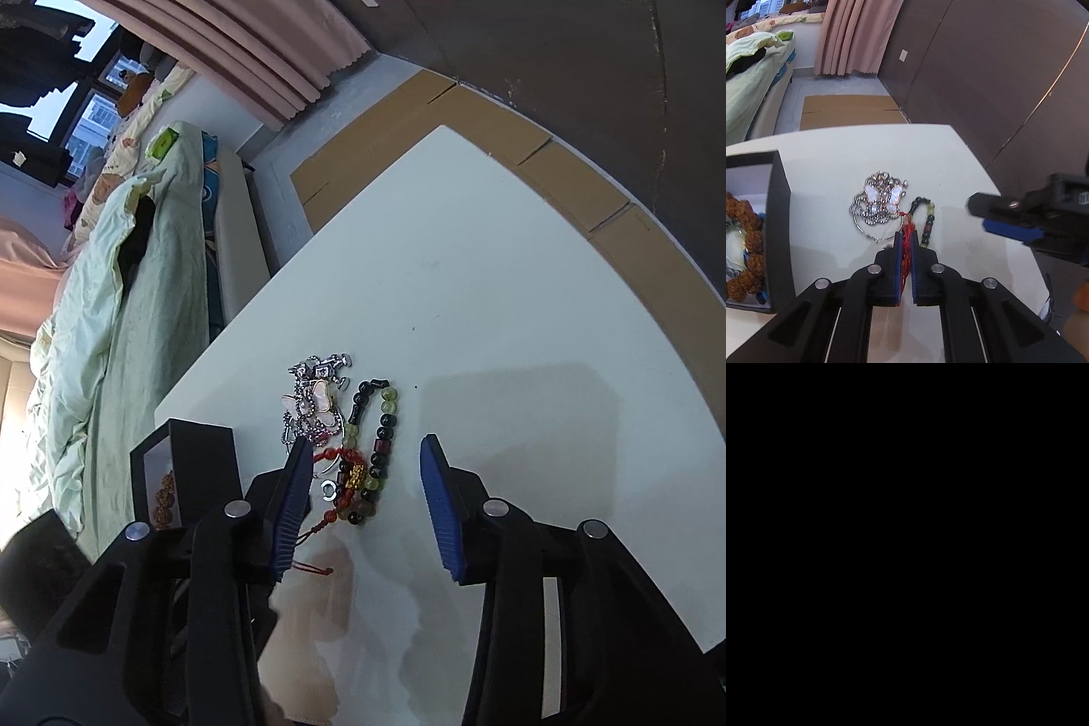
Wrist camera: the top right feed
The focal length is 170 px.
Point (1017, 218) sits 9 centimetres from the camera.
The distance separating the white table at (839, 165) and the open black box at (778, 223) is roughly 11 centimetres.
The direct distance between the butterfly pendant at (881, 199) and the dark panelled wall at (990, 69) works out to 70 centimetres.
